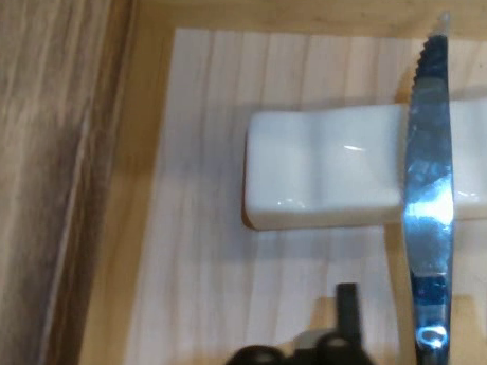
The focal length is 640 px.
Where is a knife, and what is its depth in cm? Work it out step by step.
Location: (429, 171)
Endpoints: (403, 223), (452, 223)
Span in pixels = 452 - 403 = 49 px
Actual span ≈ 1.7 cm
Distance from the camera = focal length · actual span / span in pixels = 640 · 1.7 / 49 = 22.2 cm
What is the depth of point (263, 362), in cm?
12.9
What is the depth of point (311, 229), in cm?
25.6
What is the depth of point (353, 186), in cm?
23.8
